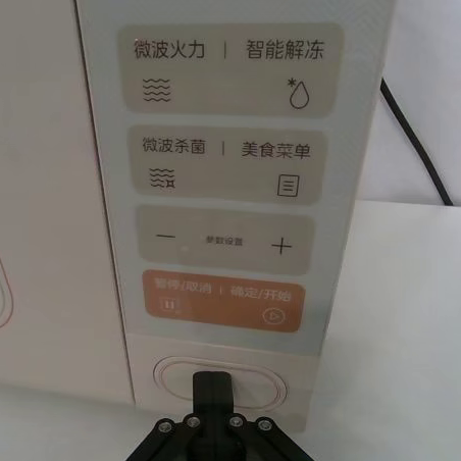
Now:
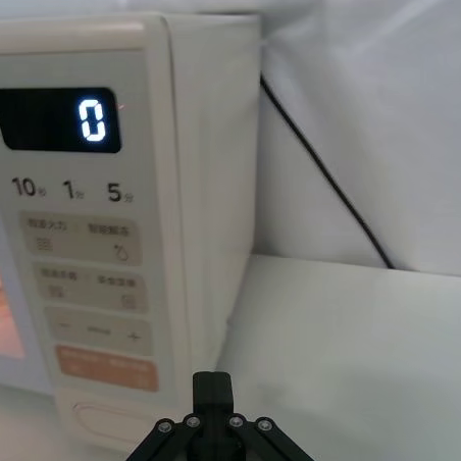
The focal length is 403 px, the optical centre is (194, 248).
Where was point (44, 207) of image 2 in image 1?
[170, 16]
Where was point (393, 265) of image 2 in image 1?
[450, 202]
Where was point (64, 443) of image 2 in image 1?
[128, 416]
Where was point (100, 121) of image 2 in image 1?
out of view
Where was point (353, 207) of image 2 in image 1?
[416, 136]
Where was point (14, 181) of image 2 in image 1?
out of view
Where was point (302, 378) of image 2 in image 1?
[400, 323]
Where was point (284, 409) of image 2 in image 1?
[393, 359]
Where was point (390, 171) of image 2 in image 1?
out of view
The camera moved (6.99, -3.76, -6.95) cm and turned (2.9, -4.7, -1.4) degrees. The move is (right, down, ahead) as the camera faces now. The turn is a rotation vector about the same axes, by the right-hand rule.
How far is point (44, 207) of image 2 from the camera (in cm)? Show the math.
Match in image 1: (170, 16)
Lens distortion: small
Without the rotation = (170, 16) rotated by (-2.9, 4.7, 1.4) degrees = (209, 43)
Disparity in x = 209 - 44 = 165 px
Pixels from centre = 209 - 194 = 15 px
Depth = (focal length * move right - pixels from centre * move ahead) / disparity = (403 * 6.99 - 15 * (-6.95)) / 165 = (2816.97 - (-104.25)) / 165 = 2921.22 / 165 = 17.7 cm
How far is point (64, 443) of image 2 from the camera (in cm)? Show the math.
Match in image 1: (128, 416)
Lens distortion: small
Without the rotation = (128, 416) rotated by (-2.9, 4.7, 1.4) degrees = (156, 437)
Disparity in x = 156 - 64 = 92 px
Pixels from centre = 156 - 194 = -38 px
Depth = (focal length * move right - pixels from centre * move ahead) / disparity = (403 * 6.99 - (-38) * (-6.95)) / 92 = (2816.97 - 264.1) / 92 = 2552.87 / 92 = 27.7 cm
